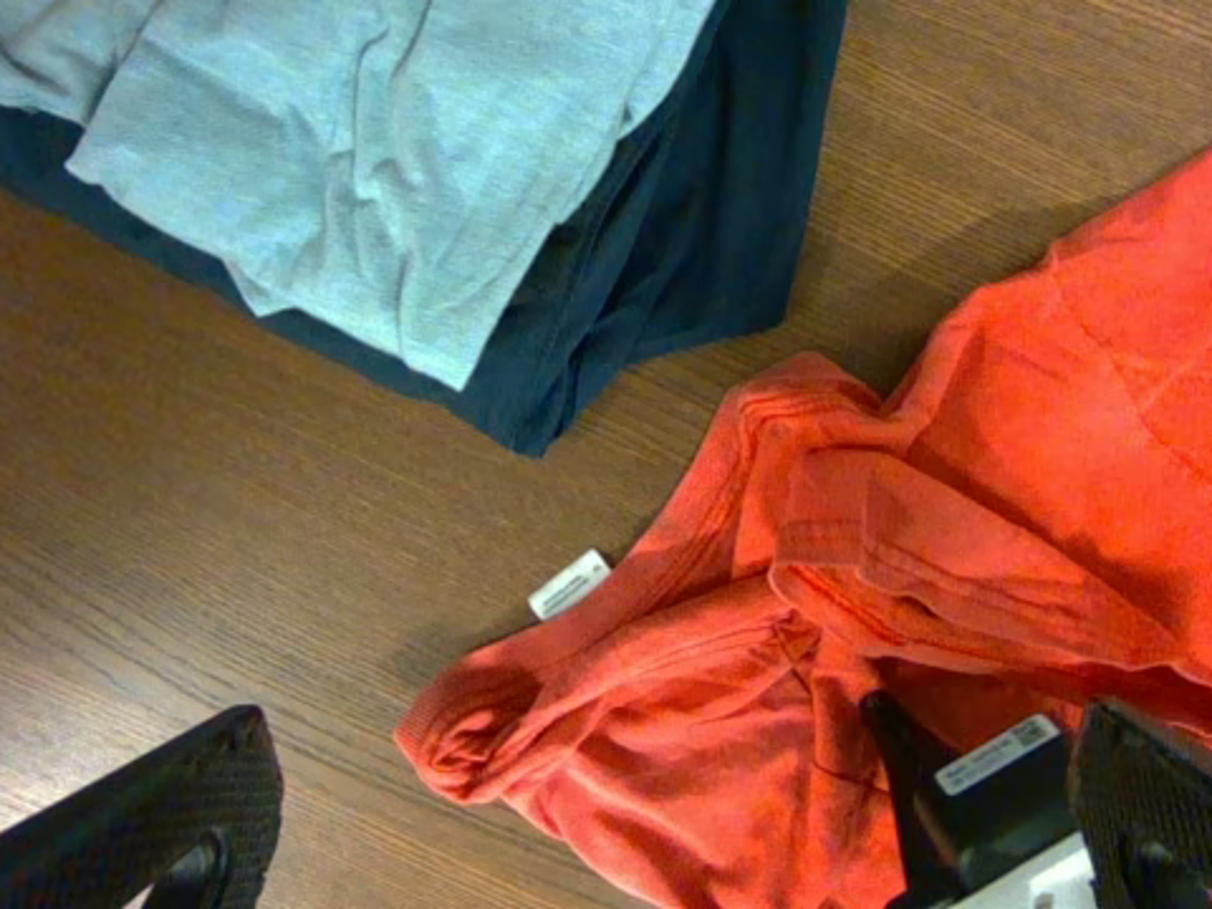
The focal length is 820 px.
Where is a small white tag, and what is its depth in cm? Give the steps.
Pixel: (587, 571)
Opposite edges: (537, 612), (603, 561)
Size in the image = sqrt((603 - 537)^2 + (612 - 561)^2) = 83 px
Real size: about 3.2 cm
Depth = focal length * real size / size in the image = 820 * 3.2 / 83 = 31.6 cm
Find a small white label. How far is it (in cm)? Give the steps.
Pixel: (1036, 730)
Opposite edges: (941, 787), (1049, 722)
Size in the image = sqrt((1049 - 941)^2 + (787 - 722)^2) = 126 px
Real size: about 3.0 cm
Depth = focal length * real size / size in the image = 820 * 3.0 / 126 = 19.5 cm
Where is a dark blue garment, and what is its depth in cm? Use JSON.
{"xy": [660, 276], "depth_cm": 28.5}
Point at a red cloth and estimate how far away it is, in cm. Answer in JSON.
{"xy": [1147, 508], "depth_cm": 30.1}
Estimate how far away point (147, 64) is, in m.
0.237
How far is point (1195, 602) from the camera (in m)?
0.301
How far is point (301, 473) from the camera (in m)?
0.317
